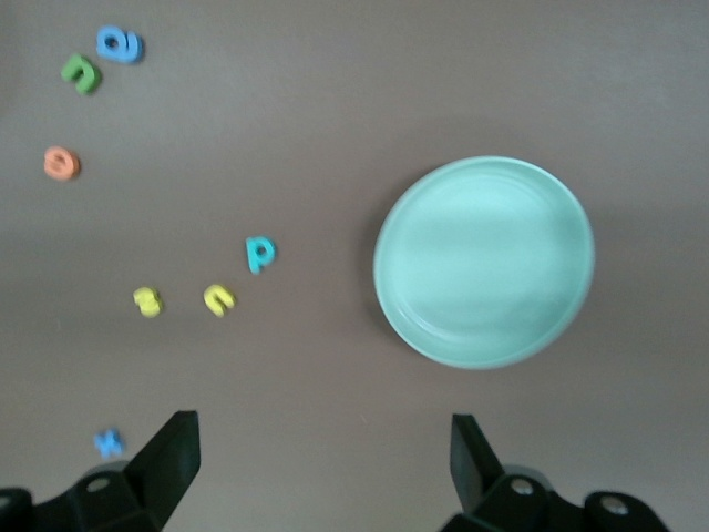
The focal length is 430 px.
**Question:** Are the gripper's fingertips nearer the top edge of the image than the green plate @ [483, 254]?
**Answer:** No

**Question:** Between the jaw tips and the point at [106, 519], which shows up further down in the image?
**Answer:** The point at [106, 519]

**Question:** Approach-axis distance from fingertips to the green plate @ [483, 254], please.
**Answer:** 247 millimeters

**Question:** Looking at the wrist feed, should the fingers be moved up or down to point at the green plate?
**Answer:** Up

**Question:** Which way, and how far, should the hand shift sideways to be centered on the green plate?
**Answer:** Right 132 millimeters

